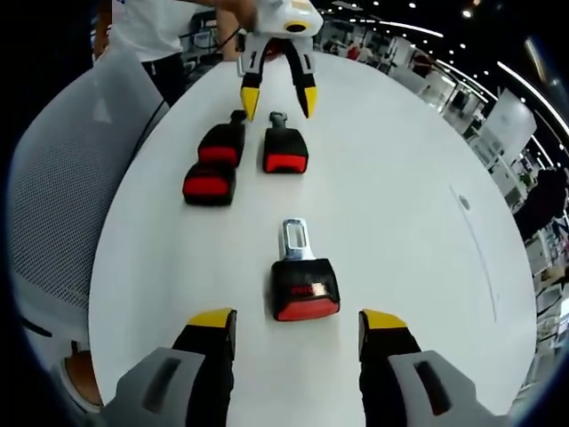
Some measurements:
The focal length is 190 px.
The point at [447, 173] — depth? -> Approximately 32.7cm
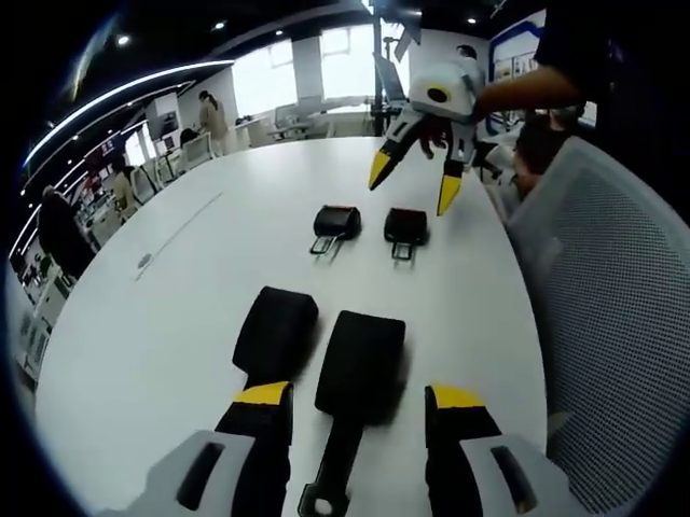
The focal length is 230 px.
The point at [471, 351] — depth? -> Approximately 16.8cm
